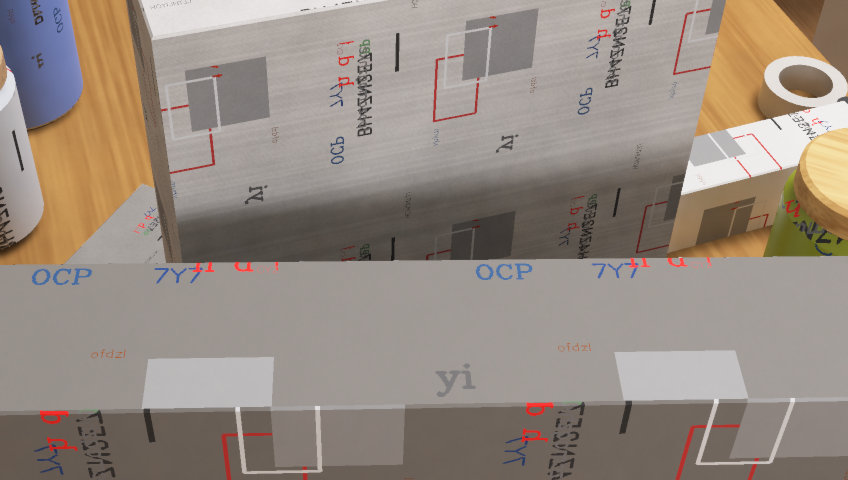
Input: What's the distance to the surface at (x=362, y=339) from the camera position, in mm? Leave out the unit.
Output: 373
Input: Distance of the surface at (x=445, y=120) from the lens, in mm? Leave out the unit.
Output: 435
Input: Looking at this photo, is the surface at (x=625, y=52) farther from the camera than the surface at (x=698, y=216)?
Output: no
